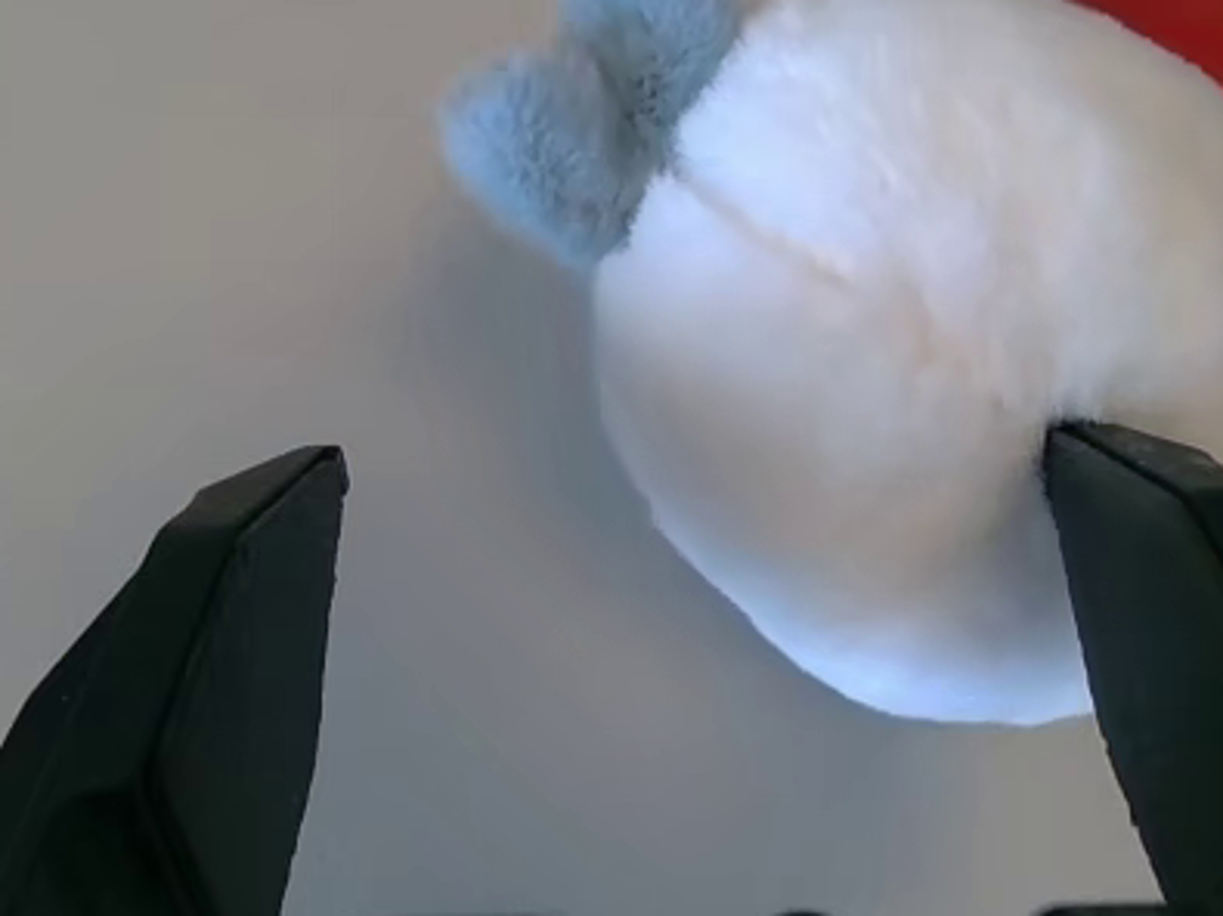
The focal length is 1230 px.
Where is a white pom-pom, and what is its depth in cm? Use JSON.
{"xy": [979, 413], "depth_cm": 11.4}
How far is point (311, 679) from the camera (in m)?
0.11
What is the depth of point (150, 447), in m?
0.17
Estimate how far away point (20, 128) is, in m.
0.18
